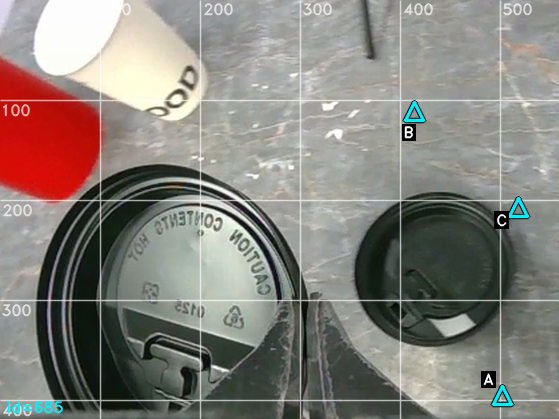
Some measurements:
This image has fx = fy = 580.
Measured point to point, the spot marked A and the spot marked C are 107 mm apart.
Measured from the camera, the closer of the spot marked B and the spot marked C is the spot marked C.
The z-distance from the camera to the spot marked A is 301 mm.
